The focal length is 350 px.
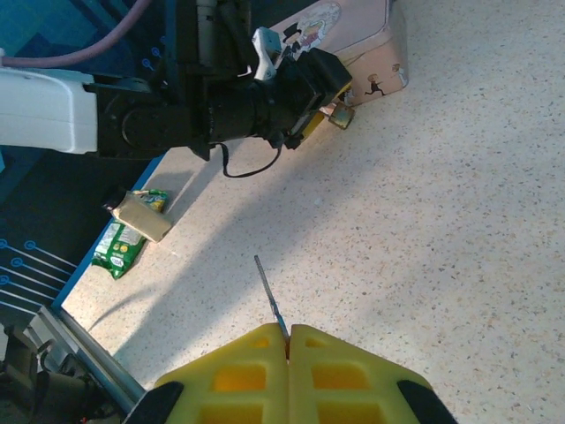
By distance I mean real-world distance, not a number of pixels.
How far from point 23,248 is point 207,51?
59.5 centimetres

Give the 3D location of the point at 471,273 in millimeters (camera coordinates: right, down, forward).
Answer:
(154, 47, 281)

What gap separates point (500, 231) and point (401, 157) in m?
0.14

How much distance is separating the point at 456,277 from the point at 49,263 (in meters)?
0.73

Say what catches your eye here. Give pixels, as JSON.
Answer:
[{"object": "key", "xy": [268, 294]}]

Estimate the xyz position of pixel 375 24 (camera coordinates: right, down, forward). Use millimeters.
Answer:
(108, -226, 405)

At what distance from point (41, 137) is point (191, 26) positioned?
0.14m

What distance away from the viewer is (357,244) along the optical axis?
357 mm

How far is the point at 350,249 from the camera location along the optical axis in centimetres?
35.8

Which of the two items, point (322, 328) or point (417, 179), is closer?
point (322, 328)

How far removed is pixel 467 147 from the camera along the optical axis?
13.70 inches

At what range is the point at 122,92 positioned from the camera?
265mm

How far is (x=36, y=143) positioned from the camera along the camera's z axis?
25.7cm

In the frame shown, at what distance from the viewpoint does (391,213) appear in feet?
1.17

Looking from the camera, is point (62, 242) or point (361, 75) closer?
point (361, 75)

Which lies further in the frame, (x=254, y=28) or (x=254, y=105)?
(x=254, y=28)

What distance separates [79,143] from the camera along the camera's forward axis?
0.864 ft

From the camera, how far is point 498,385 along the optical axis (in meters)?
0.23
